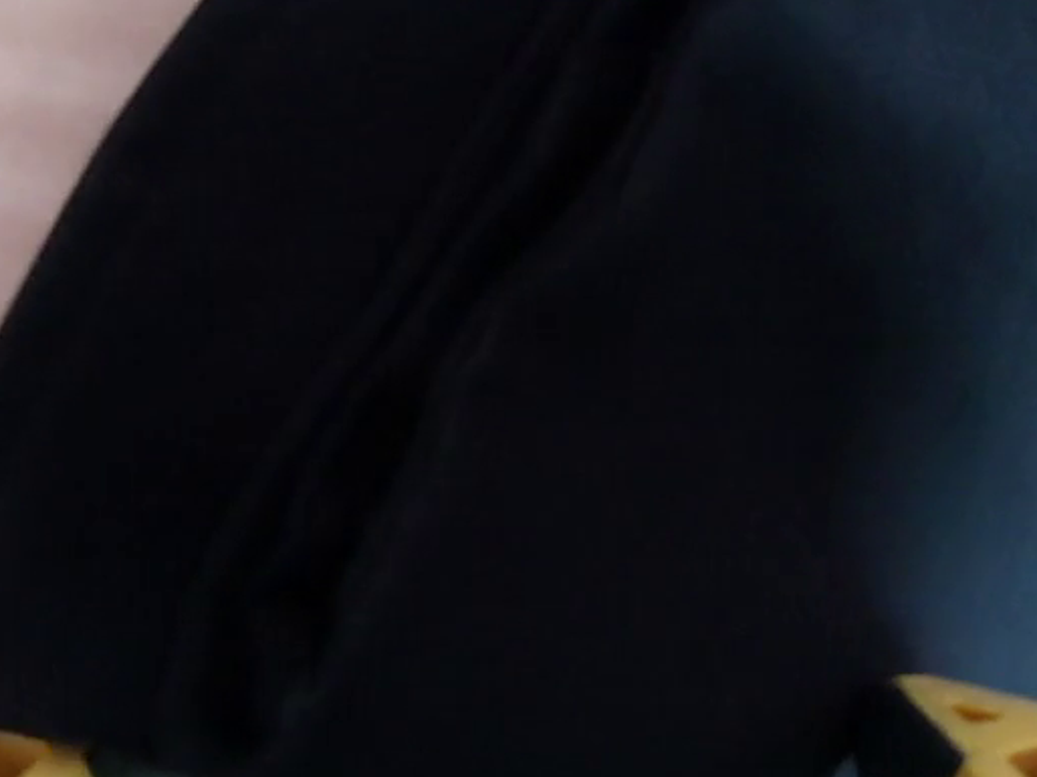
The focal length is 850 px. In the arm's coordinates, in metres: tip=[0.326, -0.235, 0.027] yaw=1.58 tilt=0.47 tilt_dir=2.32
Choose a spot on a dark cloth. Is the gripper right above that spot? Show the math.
Dark cloth: at (604, 293)
Where the gripper would land: (531, 728)
Offset right in the picture ≈ 0.009 m
Offset up in the picture ≈ 0.050 m
Picture right, in the arm's axes = (cos(yaw), sin(yaw)) = (cos(1.58), sin(1.58)) = (-0.009, 1.000)
Picture up, in the arm's axes = (-sin(yaw), cos(yaw)) = (-1.000, -0.009)
Move = offset right × picture right + offset up × picture up = 0.009 × (-0.009, 1.000) + 0.050 × (-1.000, -0.009) = (-0.050, 0.009) m
Goal = tip + move = (0.326, -0.235) + (-0.050, 0.009) = (0.276, -0.226) m
Length of the move = √((-0.050)² + 0.009²) = 0.051 m
Lined up (within 0.02 m)? 0.051 ≥ 0.02, so no
